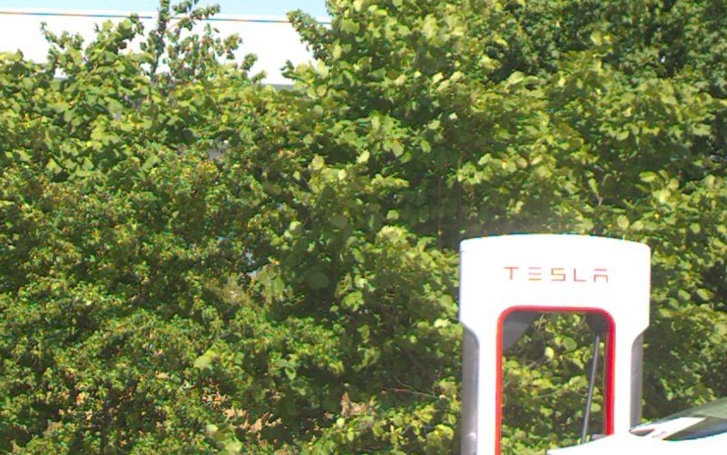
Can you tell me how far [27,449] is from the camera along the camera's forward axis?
15.2 metres

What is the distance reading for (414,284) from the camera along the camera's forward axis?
1435 cm

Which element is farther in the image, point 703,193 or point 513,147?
point 703,193

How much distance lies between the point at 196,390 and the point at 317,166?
124 cm

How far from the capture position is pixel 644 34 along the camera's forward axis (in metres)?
17.1

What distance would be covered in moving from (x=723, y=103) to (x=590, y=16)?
952 mm

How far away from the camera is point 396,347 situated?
14952 millimetres

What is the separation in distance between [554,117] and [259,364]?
6.17 feet

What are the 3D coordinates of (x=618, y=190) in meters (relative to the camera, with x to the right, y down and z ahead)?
(1.33, -0.20, 15.67)

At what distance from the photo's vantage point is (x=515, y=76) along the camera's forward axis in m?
14.5

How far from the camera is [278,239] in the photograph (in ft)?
49.5

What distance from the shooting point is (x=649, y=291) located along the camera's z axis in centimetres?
1259

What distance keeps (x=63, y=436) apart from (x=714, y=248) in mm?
3469

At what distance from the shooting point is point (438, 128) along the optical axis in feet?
49.4

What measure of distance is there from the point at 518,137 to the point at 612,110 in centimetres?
77

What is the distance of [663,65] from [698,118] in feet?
7.08

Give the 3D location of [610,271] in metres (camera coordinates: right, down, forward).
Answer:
(1.03, 0.19, 12.55)

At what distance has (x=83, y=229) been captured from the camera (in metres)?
14.7

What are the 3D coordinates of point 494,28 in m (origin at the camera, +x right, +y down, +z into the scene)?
(0.64, -0.97, 14.75)

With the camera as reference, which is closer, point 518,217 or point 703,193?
point 518,217
